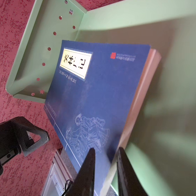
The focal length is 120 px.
Operator: Tell me whether the jaws would still fall short of the blue book seen at (x=98, y=88) once pushed 0.1 m along their axis.
Robot: no
Operator: I need to line up with the blue book seen at (x=98, y=88). How far sideways?
Robot: Estimate: 0.007 m to the left.
Operator: From the wrist camera's point of view, how high or low is the blue book seen at (x=98, y=88) relative to the gripper's aim?
Robot: 0.034 m up.
